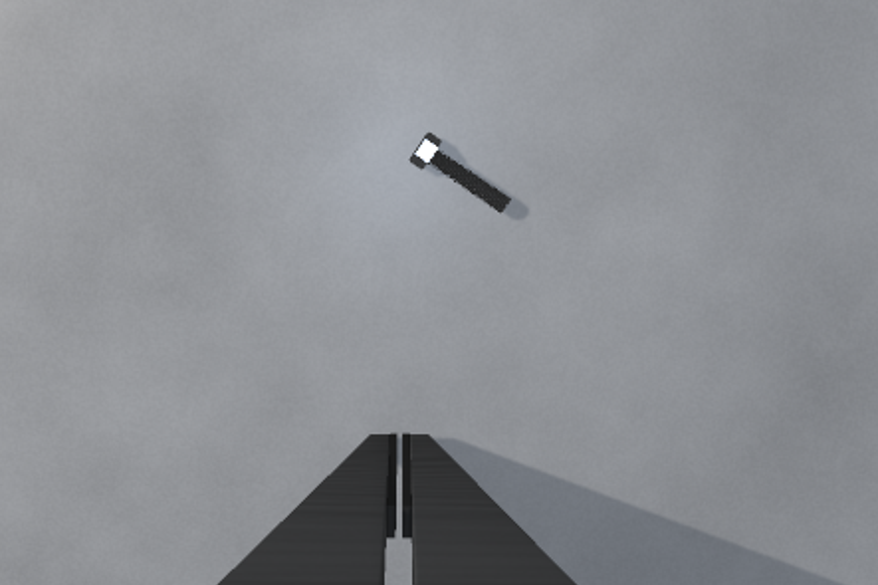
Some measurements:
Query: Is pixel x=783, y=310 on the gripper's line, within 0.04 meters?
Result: Nope.
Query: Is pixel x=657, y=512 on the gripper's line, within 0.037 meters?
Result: Nope.
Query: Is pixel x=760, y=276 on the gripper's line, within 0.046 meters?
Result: Nope.
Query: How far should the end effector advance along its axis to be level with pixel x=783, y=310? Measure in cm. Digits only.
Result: 0.6
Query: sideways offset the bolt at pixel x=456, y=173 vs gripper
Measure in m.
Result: right by 0.012
